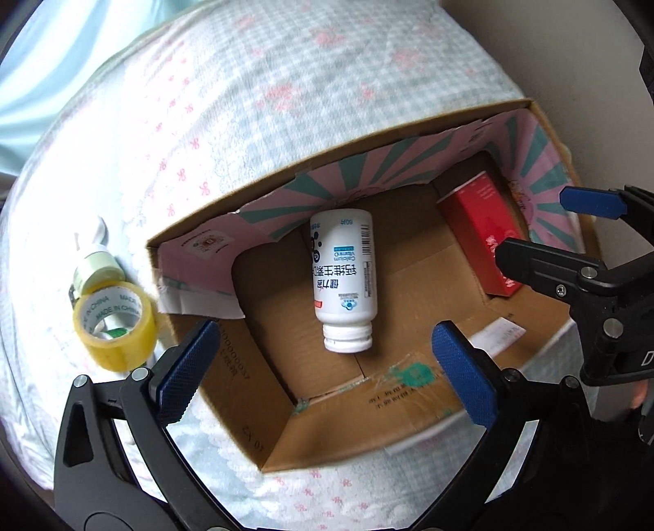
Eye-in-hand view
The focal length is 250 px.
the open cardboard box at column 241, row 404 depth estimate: 5.7 inches
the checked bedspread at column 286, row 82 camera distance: 9.2 inches
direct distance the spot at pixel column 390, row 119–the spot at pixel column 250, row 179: 6.0 inches
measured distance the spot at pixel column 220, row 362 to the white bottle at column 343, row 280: 4.0 inches
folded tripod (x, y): Not found
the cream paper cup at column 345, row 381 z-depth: Not in view
